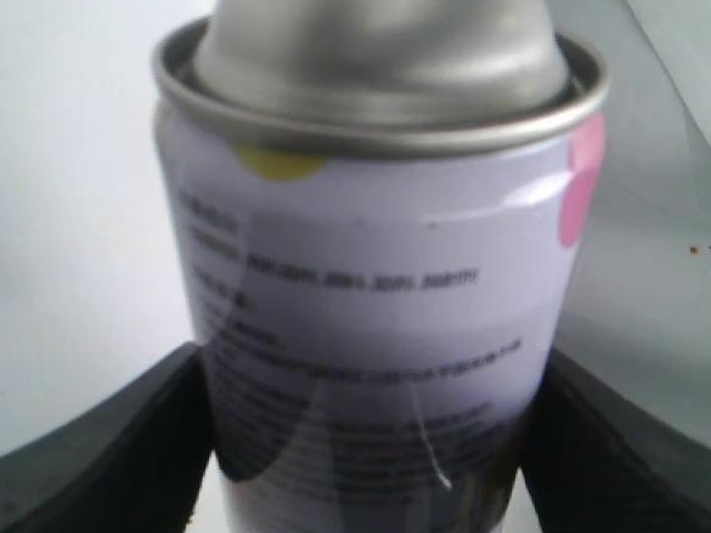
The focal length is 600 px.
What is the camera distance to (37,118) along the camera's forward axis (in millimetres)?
165

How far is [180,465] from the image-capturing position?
0.352ft

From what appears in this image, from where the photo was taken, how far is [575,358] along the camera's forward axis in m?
0.95

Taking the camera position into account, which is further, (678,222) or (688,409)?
(688,409)

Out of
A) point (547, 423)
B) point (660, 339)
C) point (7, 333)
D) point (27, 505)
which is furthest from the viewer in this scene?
point (660, 339)

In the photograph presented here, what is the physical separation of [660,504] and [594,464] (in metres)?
0.01

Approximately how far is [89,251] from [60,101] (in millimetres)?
44

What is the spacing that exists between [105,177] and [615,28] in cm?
65.8

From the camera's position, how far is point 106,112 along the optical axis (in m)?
0.18

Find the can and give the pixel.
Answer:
[372,226]

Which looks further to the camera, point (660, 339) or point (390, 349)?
point (660, 339)

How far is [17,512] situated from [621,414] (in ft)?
0.27

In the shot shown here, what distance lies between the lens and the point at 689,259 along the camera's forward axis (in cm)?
79.6

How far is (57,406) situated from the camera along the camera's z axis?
0.17 meters

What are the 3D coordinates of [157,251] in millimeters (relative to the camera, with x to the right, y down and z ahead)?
(-65, -5, 199)

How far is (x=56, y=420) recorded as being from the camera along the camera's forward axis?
0.17 metres

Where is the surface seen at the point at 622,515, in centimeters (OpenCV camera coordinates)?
(3.7, 3.4, 8.3)

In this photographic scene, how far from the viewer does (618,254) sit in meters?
0.83
